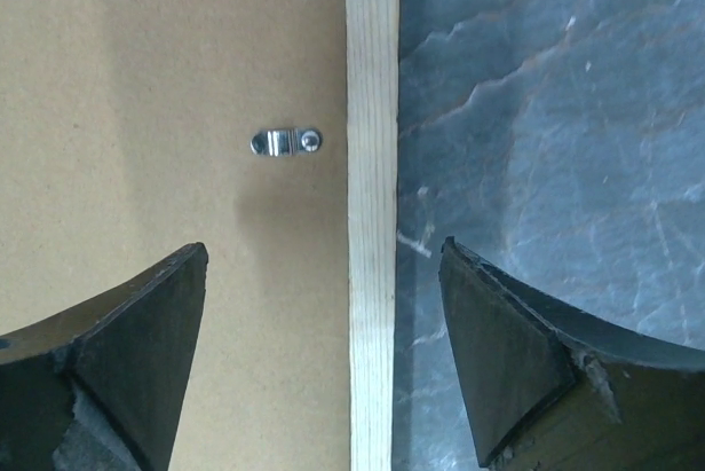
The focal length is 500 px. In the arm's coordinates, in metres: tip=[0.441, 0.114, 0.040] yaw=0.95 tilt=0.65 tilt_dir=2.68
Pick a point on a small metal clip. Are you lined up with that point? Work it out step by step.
Small metal clip: pixel (277, 141)
Where the gripper would land if it went straight down: (329, 233)
Offset right in the picture ~ -0.018 m
Offset up in the picture ~ 0.030 m
Picture right, in the arm's axes = (cos(yaw), sin(yaw)) = (cos(0.95), sin(0.95)) = (0.582, 0.813)
Picture up, in the arm's axes = (-sin(yaw), cos(yaw)) = (-0.813, 0.582)
Move = offset right * picture right + offset up * picture up = -0.018 * (0.582, 0.813) + 0.030 * (-0.813, 0.582) = (-0.035, 0.003) m
New position = tip + move = (0.441, 0.114) + (-0.035, 0.003) = (0.406, 0.117) m
Length of the move = sqrt((-0.035)**2 + 0.003**2) = 0.035 m
Lined up (within 0.02 m)? 0.035 >= 0.02, so no
